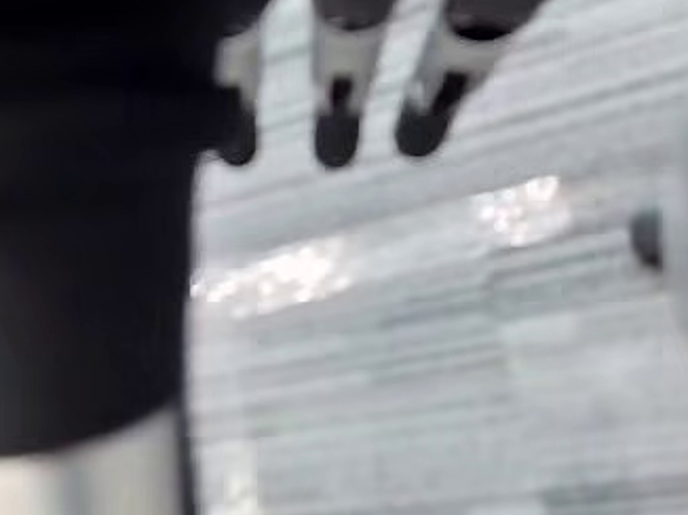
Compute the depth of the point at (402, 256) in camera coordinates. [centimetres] 56.8
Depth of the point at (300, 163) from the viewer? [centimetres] 61.4
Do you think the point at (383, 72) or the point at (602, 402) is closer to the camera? point at (602, 402)
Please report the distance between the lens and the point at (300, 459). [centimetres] 55.0
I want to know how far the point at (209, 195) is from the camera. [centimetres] 63.4
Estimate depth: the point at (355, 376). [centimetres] 55.5
